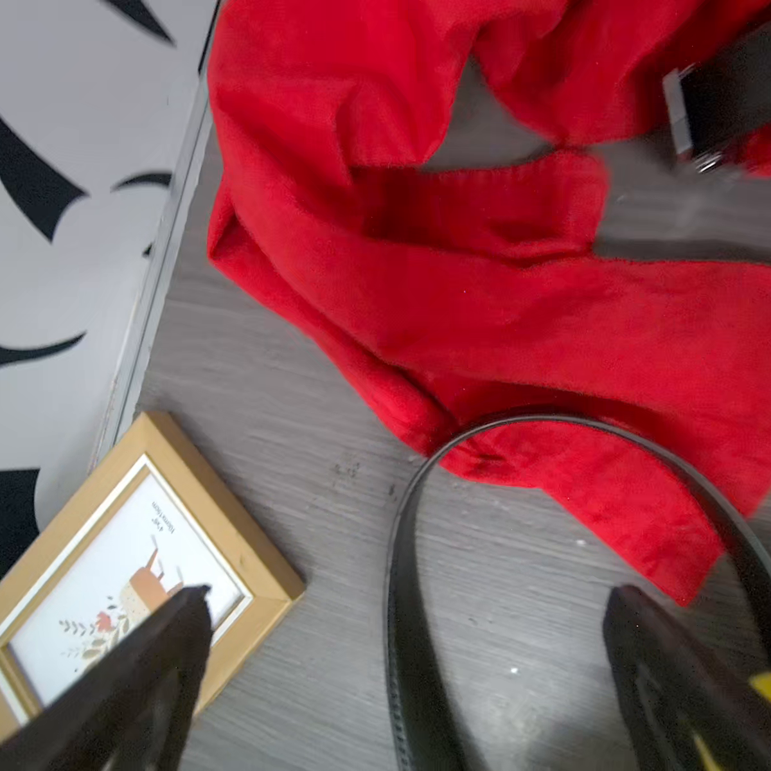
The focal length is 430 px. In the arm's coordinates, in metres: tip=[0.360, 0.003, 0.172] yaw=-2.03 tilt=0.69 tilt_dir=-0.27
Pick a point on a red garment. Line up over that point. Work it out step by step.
Red garment: pixel (441, 279)
Where the gripper would land: (440, 523)
Offset right in the picture ≈ 0.006 m
Offset up in the picture ≈ 0.111 m
Picture right, in the arm's axes = (cos(yaw), sin(yaw)) = (cos(-2.03), sin(-2.03)) = (-0.443, -0.896)
Picture up, in the arm's axes = (-sin(yaw), cos(yaw)) = (0.896, -0.443)
Move = offset right * picture right + offset up * picture up = 0.006 * (-0.443, -0.896) + 0.111 * (0.896, -0.443) = (0.097, -0.055) m
New position = tip + move = (0.360, 0.003) + (0.097, -0.055) = (0.457, -0.052) m
Distance to move = sqrt(0.097^2 + (-0.055)^2) = 0.112 m
Lined up to begin with (within 0.02 m)? 0.112 >= 0.02, so no
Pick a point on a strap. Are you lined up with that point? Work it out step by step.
Strap: pixel (423, 726)
Where the gripper would land: (440, 523)
Offset right in the picture ≈ -0.011 m
Offset up in the picture ≈ -0.096 m
Picture right, in the arm's axes = (cos(yaw), sin(yaw)) = (cos(-2.03), sin(-2.03)) = (-0.443, -0.896)
Picture up, in the arm's axes = (-sin(yaw), cos(yaw)) = (0.896, -0.443)
Move = offset right * picture right + offset up * picture up = -0.011 * (-0.443, -0.896) + (-0.096) * (0.896, -0.443) = (-0.081, 0.052) m
New position = tip + move = (0.360, 0.003) + (-0.081, 0.052) = (0.279, 0.055) m
Distance to move = sqrt((-0.081)^2 + 0.052^2) = 0.096 m
Lined up (within 0.02 m)? 0.096 >= 0.02, so no
